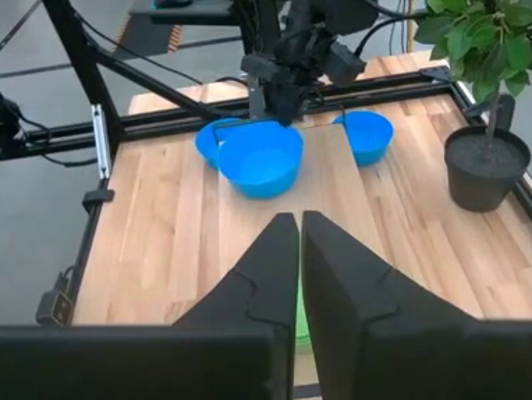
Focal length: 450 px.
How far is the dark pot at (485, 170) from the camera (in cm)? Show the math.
Physical span: about 10.4 cm
Edges: (487, 144), (487, 211)
Span in the image = 211 - 144 = 67 px
Distance = focal length * physical span / span in the image = 450 * 10.4 / 67 = 69.9 cm
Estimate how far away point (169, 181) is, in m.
0.881
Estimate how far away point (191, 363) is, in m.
0.035
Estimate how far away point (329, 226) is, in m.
0.095
